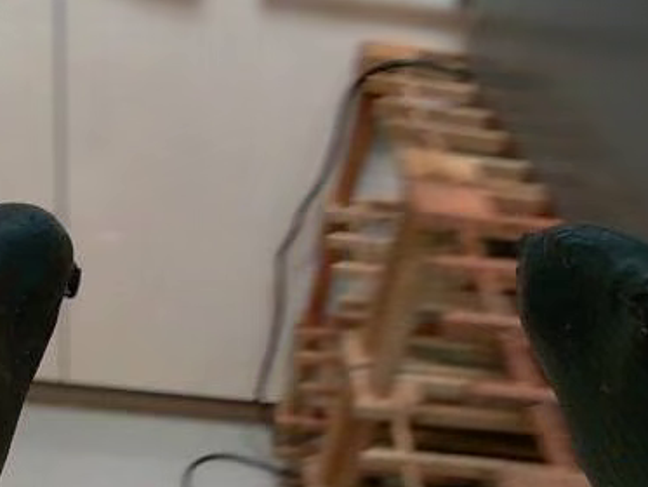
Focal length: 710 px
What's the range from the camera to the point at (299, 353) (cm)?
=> 87.2 centimeters
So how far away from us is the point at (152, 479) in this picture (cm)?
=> 94.0 centimeters
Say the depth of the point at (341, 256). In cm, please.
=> 79.6 centimeters
